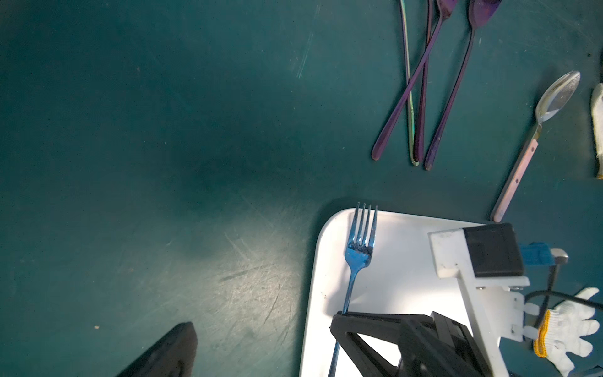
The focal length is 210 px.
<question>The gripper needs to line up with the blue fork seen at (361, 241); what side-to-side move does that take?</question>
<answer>Right 59 millimeters</answer>
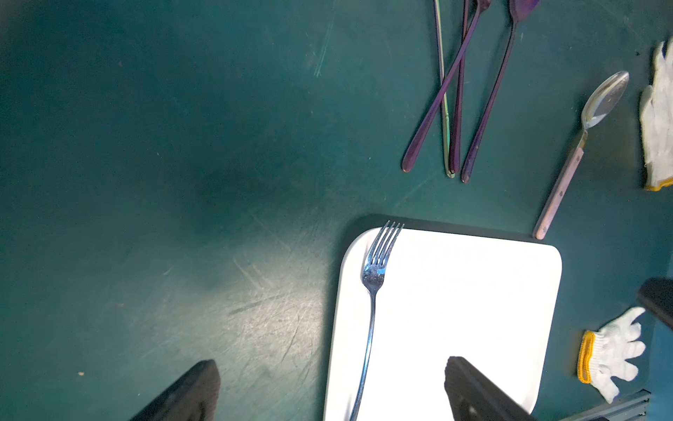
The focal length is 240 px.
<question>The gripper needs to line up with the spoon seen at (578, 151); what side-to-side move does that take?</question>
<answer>Right 300 millimeters</answer>
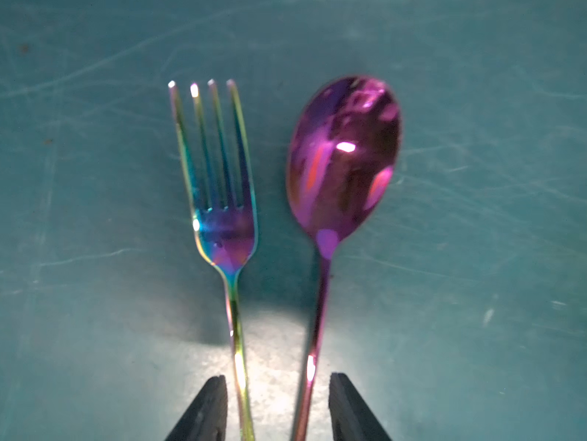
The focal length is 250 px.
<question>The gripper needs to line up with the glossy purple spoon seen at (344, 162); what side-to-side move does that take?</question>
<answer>Right 22 millimeters</answer>
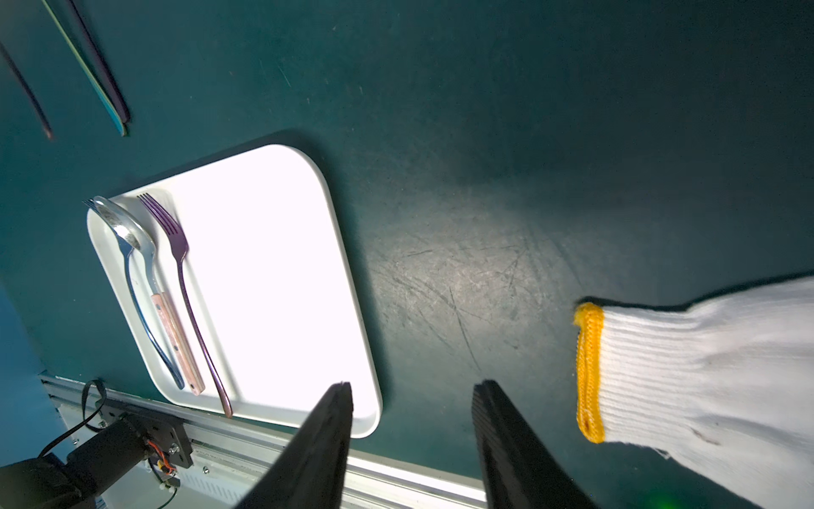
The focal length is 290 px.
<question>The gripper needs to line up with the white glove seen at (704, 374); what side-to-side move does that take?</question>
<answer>Right 143 millimeters</answer>
